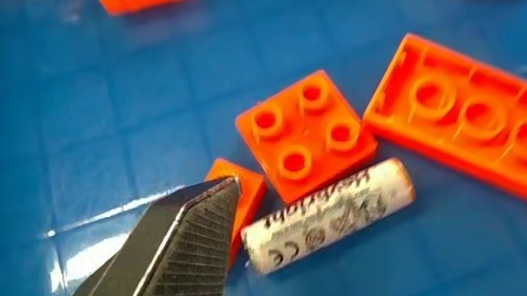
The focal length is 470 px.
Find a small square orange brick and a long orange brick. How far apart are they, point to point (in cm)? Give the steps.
Small square orange brick: at (305, 137), depth ~ 13.7 cm
Long orange brick: at (487, 135), depth ~ 13.3 cm
Offset across the image ~ 5.2 cm
Depth offset = 13.7 - 13.3 = 0.4 cm
Straight-line distance = sqrt(offset across the image**2 + depth offset**2) = sqrt(5.2**2 + 0.4**2) = 5.2 cm
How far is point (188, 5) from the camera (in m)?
0.158
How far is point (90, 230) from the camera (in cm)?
13.3
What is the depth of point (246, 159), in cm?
14.0
